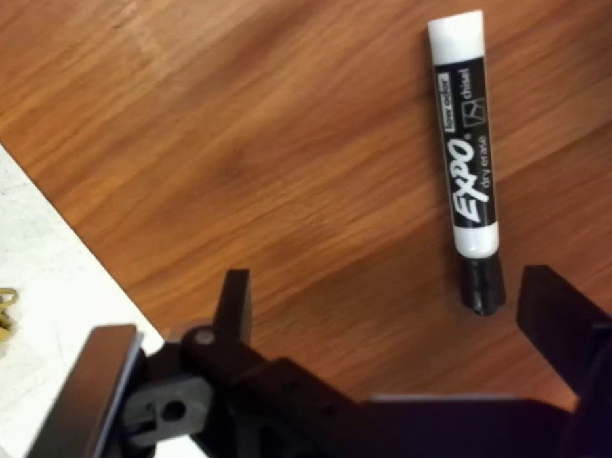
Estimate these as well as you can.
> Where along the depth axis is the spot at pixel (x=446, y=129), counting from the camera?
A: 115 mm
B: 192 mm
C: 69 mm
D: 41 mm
B
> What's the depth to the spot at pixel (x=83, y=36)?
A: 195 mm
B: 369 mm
A
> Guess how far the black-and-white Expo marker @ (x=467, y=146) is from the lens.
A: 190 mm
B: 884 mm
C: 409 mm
A
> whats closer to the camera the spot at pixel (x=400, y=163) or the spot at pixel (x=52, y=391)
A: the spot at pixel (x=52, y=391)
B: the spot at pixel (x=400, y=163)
B
